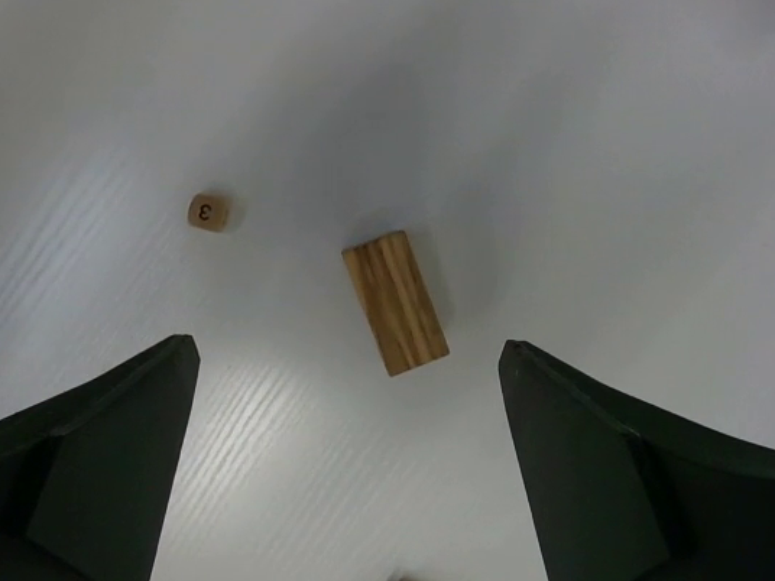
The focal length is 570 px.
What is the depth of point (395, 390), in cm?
28.4
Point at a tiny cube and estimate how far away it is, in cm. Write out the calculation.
Pixel: (208, 210)
Endpoints: (189, 206), (227, 216)
Span in pixels = √((227 - 189)² + (216 - 206)²) = 39 px
True span ≈ 1.7 cm
Depth = focal length × true span / span in pixels = 570 × 1.7 / 39 = 24.8 cm
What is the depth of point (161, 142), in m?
0.270
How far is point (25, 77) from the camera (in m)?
0.265
